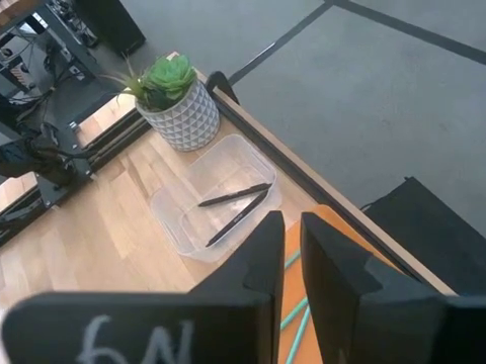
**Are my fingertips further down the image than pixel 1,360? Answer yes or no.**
No.

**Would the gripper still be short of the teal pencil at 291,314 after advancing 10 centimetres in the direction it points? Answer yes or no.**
Yes.

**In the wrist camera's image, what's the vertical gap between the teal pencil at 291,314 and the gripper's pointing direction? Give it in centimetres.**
Nudge it 29.3 centimetres down.

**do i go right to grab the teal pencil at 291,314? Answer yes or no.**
Yes.

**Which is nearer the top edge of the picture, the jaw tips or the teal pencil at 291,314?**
The jaw tips are closer to the top edge than the teal pencil at 291,314.

